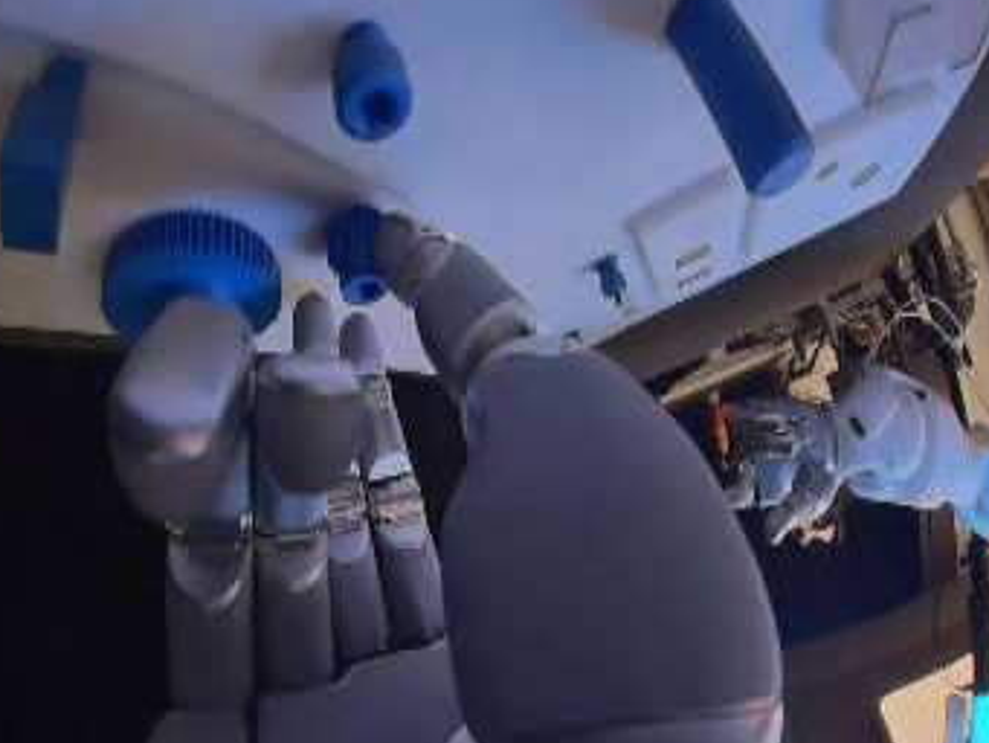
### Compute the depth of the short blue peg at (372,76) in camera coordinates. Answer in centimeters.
5.0

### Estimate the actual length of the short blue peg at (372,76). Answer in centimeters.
1.8

